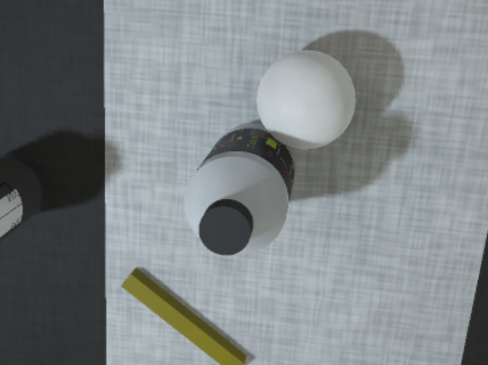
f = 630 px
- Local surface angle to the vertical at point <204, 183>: 37 degrees
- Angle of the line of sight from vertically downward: 20 degrees
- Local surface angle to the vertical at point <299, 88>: 66 degrees
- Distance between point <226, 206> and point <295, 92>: 4 in
